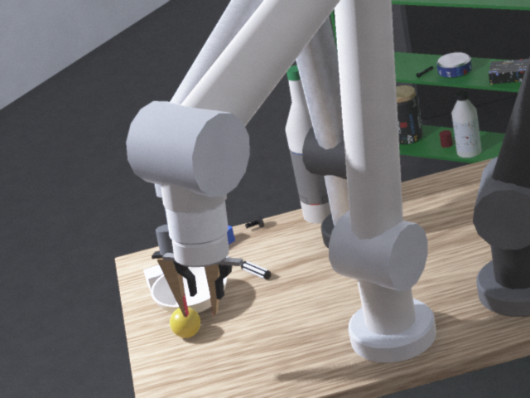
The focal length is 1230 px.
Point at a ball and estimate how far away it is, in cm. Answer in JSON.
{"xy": [185, 324], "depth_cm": 203.7}
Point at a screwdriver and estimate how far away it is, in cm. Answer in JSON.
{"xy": [256, 269], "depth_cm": 218.2}
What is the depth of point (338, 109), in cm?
208.2
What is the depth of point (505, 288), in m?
1.953
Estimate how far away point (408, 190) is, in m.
2.356
